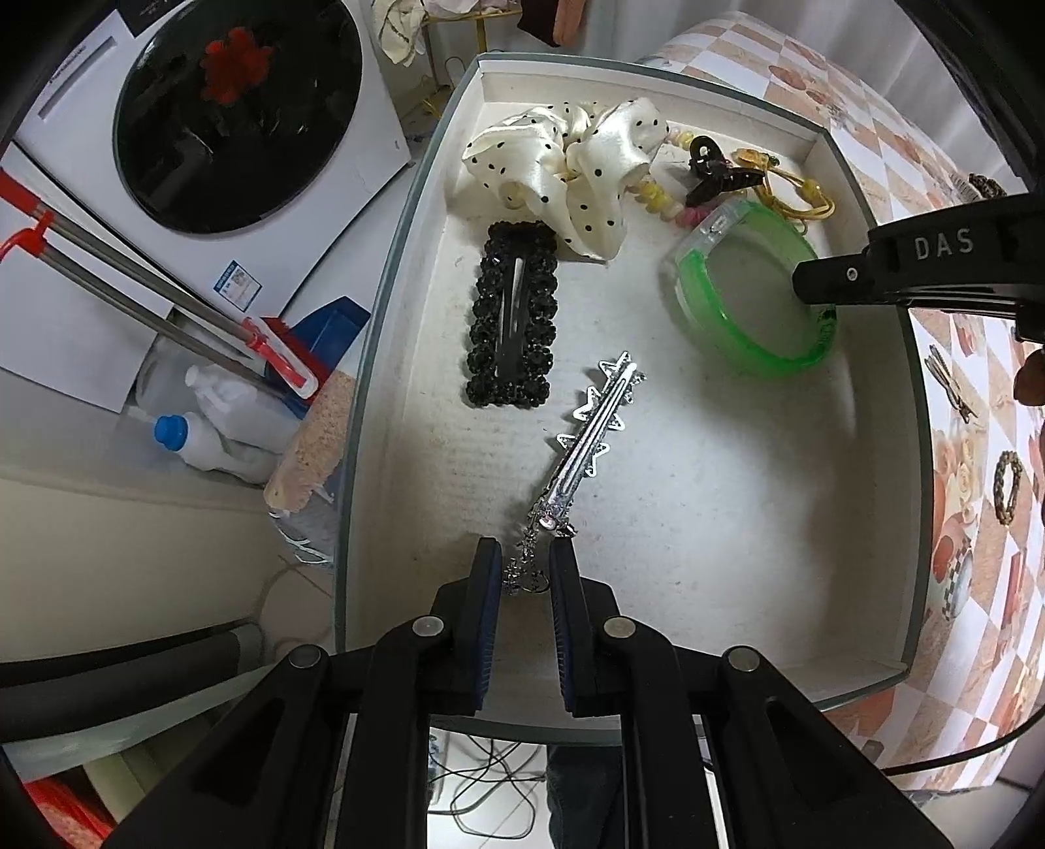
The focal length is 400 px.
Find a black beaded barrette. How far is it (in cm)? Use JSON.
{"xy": [513, 331], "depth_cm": 13.2}
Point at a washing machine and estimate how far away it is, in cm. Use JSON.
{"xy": [230, 202], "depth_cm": 44.6}
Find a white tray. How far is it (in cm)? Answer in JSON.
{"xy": [763, 514], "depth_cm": 12.8}
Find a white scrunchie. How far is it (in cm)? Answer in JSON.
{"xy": [567, 160], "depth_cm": 10.7}
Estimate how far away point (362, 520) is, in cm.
11.4
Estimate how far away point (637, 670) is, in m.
0.062
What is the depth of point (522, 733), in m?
0.092
